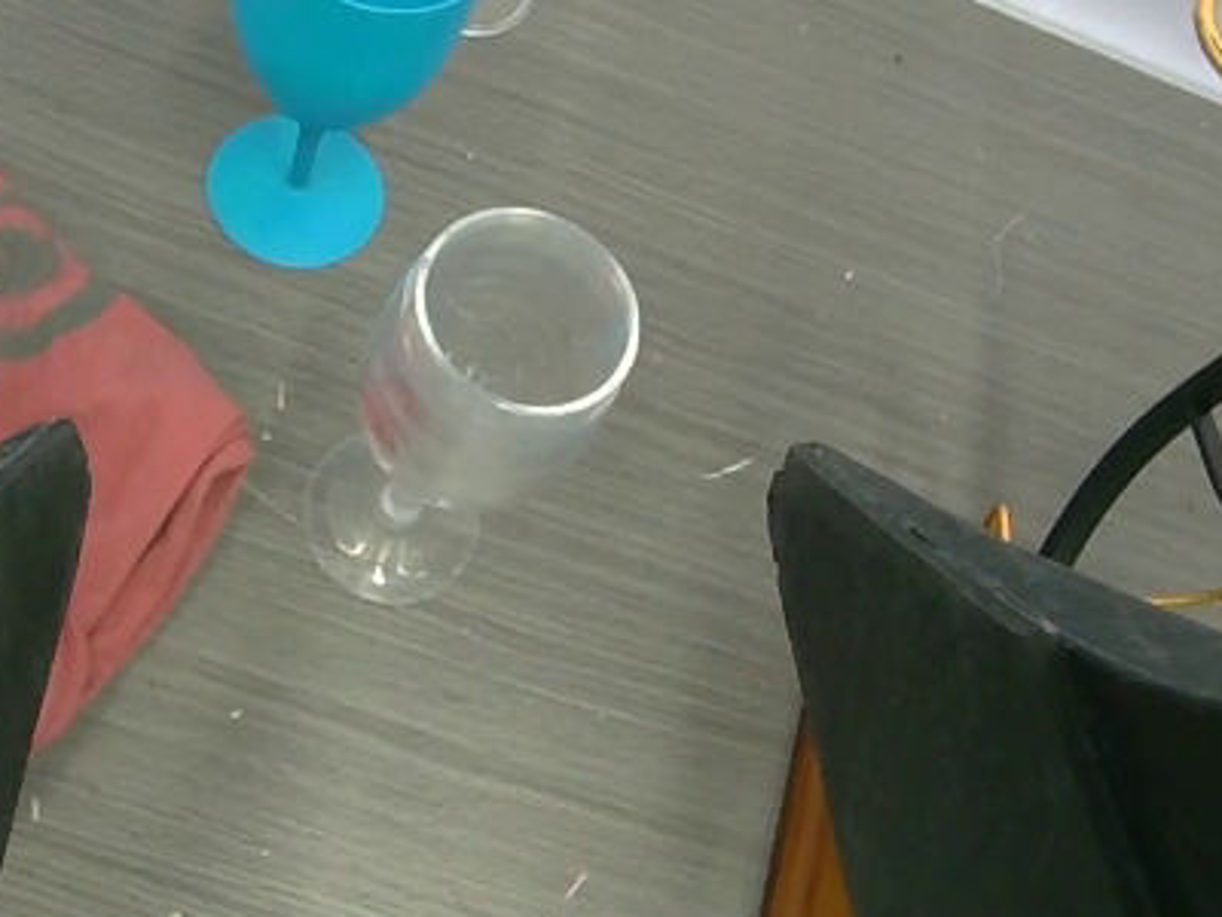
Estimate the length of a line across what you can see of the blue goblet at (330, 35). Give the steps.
True span ≈ 7.0 cm
Edges: (236, 26), (454, 48)
Span in the image = √((454 - 236)² + (48 - 26)²) = 219 px
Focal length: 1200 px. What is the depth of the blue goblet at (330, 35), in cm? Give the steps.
Depth = focal length · true span / span in the image = 1200 · 7.0 / 219 = 38.4 cm
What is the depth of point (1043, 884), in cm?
8.3
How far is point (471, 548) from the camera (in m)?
0.453
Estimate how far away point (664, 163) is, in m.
0.556
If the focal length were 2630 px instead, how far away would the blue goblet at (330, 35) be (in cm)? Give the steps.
Depth = focal length · true span / span in the image = 2630 · 7.0 / 219 = 84.1 cm
